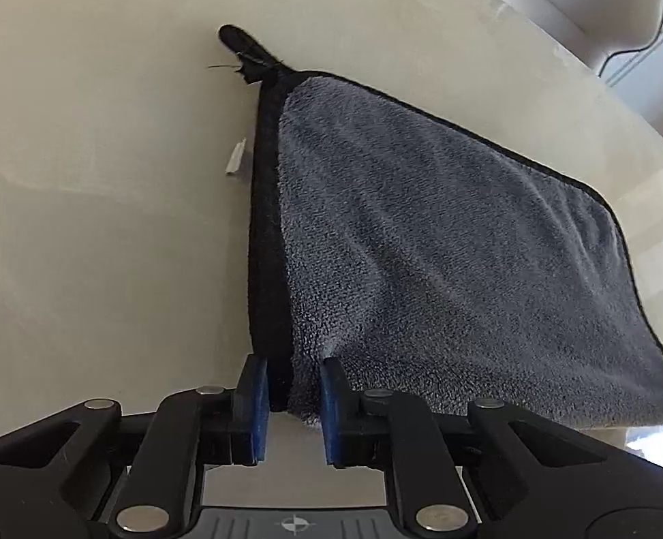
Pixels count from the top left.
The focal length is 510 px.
How far is the spot at (561,65) from where the picture was taken (centimetres)? Reply in plain English.
The estimated depth of the spot at (561,65) from the camera is 45.5 cm.
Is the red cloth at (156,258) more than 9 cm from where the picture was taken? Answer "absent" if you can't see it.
absent
How far into the scene is the counter at (18,98), counting from the camera (centimetres)? Reply in plain English. Answer "absent" if you can't see it.
The camera is separated from the counter at (18,98) by 17.8 cm.
distance camera the towel at (438,268)
I need it in centimetres. Reply in plain English. Answer "absent" if you can't see it.
The towel at (438,268) has a depth from the camera of 22.6 cm.
For the spot at (234,276) and the spot at (644,433), which is farther from the camera? Reply in plain English.
Of the spot at (234,276) and the spot at (644,433), the one farther from the camera is the spot at (644,433).
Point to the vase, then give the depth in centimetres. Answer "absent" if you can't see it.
absent
